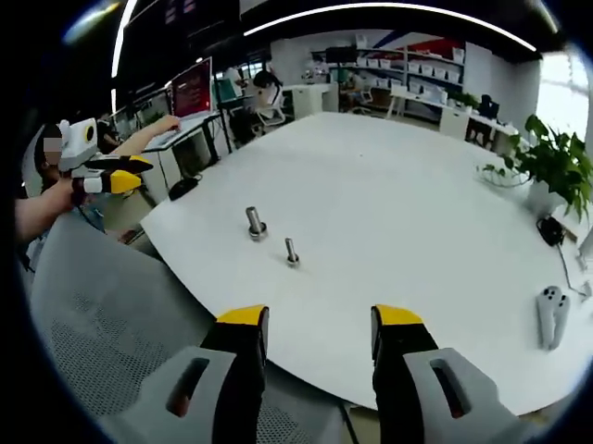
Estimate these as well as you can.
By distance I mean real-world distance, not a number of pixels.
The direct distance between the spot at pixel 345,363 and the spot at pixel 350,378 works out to 2.4 cm.
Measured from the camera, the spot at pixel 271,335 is 23.4 cm away.
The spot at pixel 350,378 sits 18.2 cm from the camera.
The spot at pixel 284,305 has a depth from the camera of 26.7 cm.
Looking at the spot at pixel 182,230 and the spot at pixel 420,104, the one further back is the spot at pixel 420,104.
